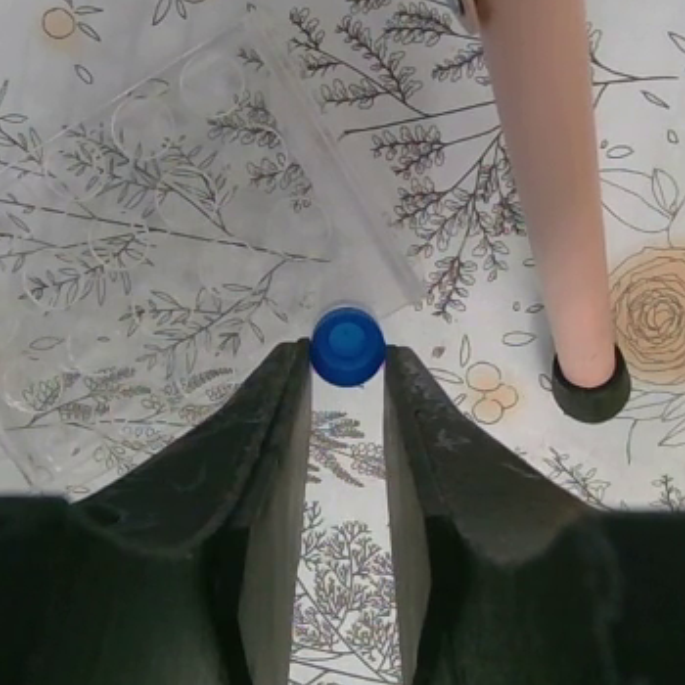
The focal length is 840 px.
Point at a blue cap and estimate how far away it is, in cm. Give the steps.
Position in the image: (349, 345)
Edge pixels: (347, 308), (347, 386)
Span in the image = 386 - 308 = 78 px
Real span: about 1.3 cm
Distance = focal length * real span / span in the image = 840 * 1.3 / 78 = 14.0 cm
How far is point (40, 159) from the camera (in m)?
0.225
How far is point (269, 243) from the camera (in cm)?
22.6
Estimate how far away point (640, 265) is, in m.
0.224
